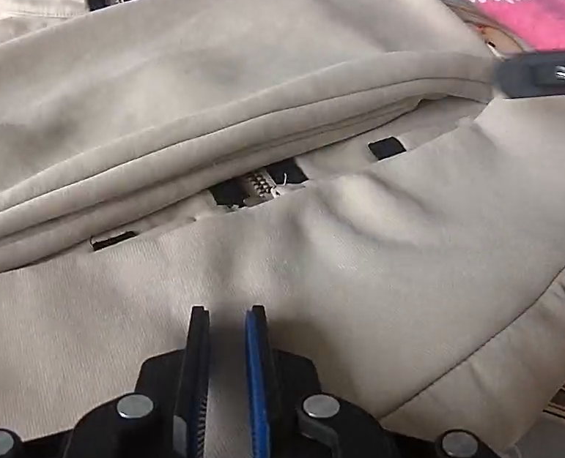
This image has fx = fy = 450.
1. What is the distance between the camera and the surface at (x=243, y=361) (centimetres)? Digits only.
11.6
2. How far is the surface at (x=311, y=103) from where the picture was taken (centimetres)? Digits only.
18.1
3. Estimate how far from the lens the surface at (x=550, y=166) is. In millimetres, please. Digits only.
199
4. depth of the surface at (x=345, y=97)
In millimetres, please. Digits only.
188
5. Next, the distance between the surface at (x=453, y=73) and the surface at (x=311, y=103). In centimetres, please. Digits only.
9.5
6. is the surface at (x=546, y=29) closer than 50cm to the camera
Yes
